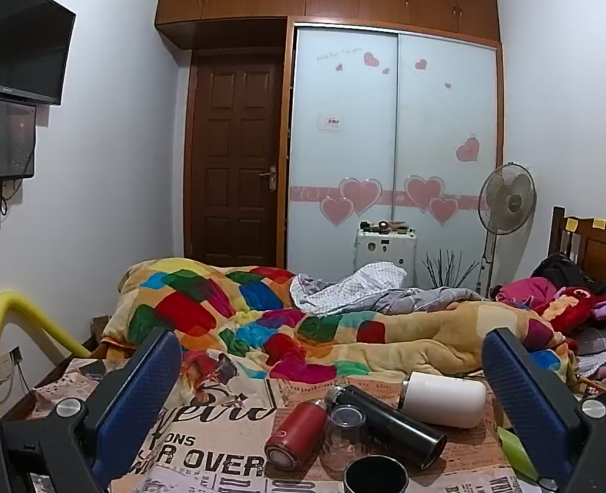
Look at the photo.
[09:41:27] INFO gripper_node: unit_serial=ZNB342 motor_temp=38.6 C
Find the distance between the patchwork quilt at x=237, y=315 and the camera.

1.17 meters

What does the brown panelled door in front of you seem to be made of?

Wood

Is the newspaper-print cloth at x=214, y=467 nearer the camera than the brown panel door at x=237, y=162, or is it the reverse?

the newspaper-print cloth

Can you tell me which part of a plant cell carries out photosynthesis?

The chloroplast

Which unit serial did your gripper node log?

ZNB342

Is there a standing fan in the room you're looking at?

Yes, there is.

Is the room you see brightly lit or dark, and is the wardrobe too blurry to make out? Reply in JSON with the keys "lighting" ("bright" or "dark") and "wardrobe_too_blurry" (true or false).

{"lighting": "bright", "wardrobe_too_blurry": false}

